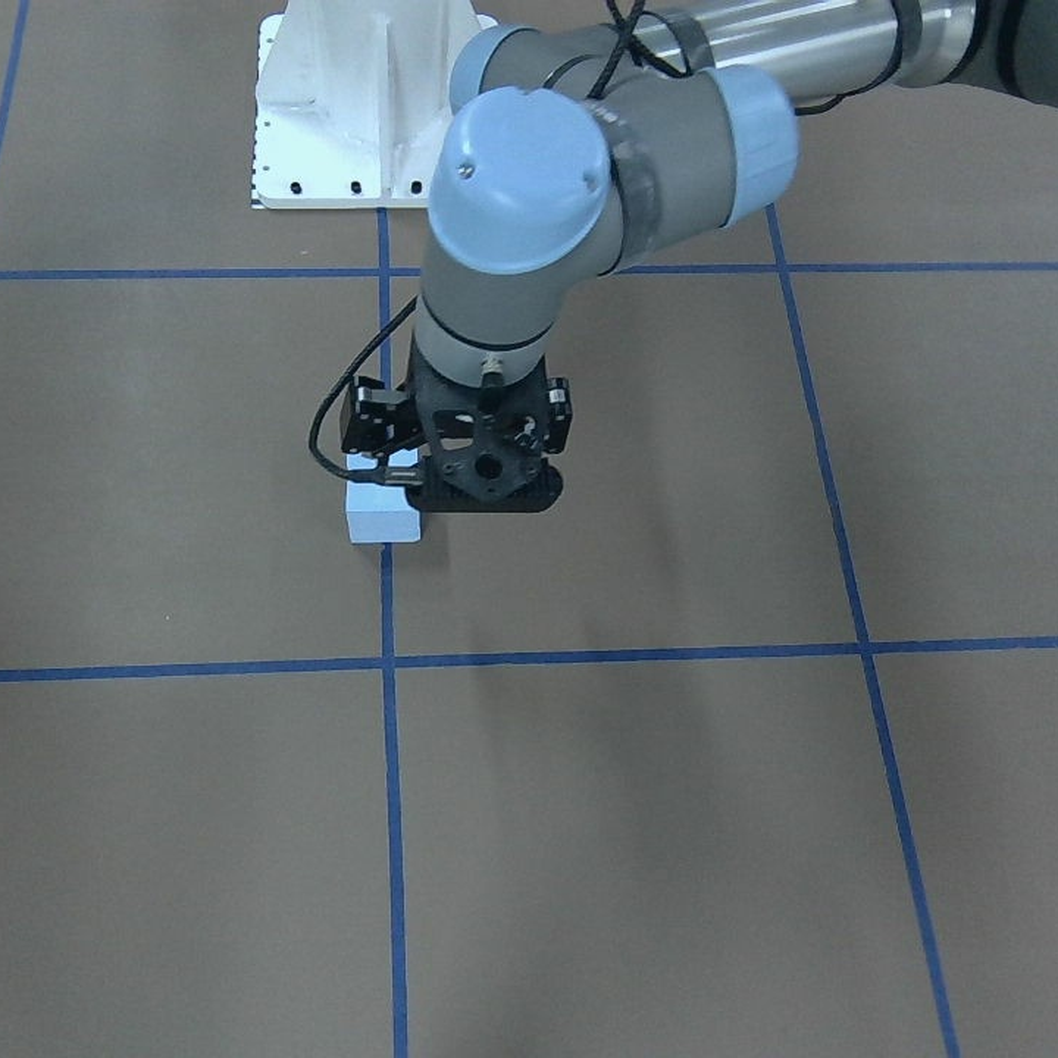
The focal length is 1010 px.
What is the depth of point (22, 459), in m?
0.89
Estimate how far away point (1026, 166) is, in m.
1.10
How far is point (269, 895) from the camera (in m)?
0.76
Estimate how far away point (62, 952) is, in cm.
73.0
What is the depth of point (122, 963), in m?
0.73
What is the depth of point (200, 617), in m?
0.84
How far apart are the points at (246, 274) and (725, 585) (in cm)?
54.1
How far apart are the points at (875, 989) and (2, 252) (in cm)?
99.3
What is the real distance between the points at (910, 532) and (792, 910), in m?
0.35
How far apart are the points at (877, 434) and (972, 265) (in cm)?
23.7
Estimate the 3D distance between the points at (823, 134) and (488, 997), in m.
0.94
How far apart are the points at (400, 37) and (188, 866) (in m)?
0.74
